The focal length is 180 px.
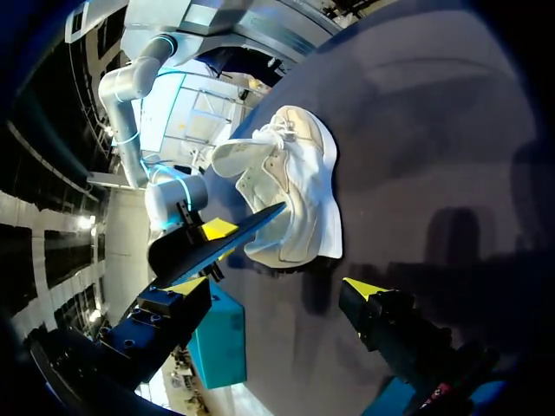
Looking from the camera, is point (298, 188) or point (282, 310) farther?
point (282, 310)

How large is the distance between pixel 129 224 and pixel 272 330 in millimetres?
7093

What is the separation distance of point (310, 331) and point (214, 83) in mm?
3989

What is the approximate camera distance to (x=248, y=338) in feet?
1.36

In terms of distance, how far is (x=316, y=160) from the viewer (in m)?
0.24

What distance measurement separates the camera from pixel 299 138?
0.25 metres

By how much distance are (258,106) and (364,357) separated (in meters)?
0.69

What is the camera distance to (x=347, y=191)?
0.791 ft

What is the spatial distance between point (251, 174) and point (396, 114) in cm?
22.6

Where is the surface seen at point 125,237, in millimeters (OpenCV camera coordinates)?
(-5436, 925, 4953)

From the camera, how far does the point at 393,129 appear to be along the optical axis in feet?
0.60

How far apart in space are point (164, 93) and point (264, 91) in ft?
4.35

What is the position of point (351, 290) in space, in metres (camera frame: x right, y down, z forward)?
(0.041, 0.042, 0.086)

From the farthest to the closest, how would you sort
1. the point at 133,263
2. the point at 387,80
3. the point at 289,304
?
the point at 133,263 > the point at 289,304 > the point at 387,80

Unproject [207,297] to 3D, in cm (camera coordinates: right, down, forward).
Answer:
(-4.1, 5.2, 9.8)

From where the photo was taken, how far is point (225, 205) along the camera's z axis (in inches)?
25.80

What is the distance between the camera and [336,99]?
0.27 m

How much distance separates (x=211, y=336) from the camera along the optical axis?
38.1 cm

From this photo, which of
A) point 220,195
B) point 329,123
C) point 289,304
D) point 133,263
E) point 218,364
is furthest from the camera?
point 133,263

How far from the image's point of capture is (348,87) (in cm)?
24.3

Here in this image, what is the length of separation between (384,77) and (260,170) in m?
0.25

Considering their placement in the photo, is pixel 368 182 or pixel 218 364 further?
pixel 218 364

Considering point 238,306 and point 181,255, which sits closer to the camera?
point 181,255
